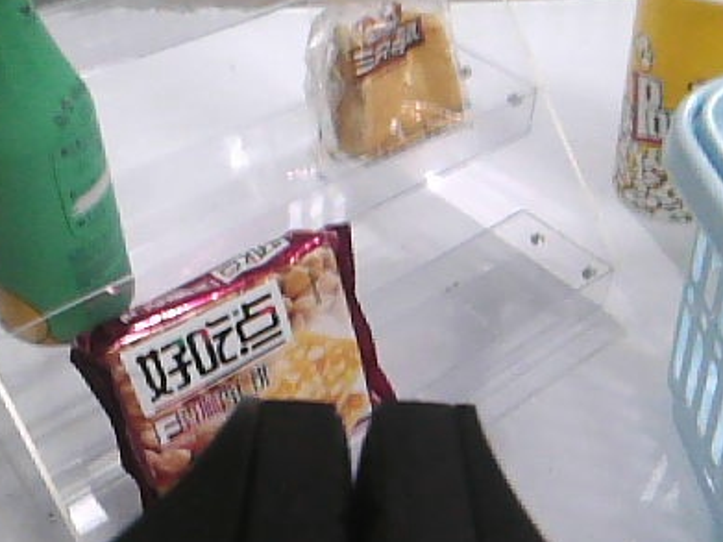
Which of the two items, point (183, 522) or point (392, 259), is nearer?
point (183, 522)

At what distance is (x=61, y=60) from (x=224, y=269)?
12.0 cm

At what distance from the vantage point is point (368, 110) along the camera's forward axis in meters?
0.495

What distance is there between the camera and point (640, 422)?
51.1 centimetres

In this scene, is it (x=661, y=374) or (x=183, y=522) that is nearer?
(x=183, y=522)

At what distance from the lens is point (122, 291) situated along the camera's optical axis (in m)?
0.410

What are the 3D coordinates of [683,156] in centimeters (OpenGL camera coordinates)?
(13.8, 4.9, -39.2)

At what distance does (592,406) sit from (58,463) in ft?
0.978

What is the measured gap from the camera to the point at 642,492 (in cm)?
47.8

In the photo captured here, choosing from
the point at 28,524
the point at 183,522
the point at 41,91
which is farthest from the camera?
the point at 28,524

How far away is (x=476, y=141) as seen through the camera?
53.8 cm

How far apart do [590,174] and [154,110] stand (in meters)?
0.359

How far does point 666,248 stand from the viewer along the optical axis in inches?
24.42

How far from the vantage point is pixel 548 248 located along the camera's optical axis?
0.620 metres

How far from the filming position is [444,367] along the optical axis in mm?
544

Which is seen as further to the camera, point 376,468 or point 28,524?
point 28,524

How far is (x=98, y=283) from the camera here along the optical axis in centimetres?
40.8

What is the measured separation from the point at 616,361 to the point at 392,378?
135 millimetres

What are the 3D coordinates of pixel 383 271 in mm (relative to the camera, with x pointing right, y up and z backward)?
(15, 0, -607)

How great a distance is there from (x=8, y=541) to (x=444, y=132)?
1.047ft

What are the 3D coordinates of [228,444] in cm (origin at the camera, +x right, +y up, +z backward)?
(-1.5, -2.0, -10.3)

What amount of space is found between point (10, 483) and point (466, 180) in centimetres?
37.8

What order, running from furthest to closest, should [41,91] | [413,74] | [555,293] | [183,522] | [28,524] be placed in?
[555,293] > [413,74] > [28,524] > [41,91] > [183,522]
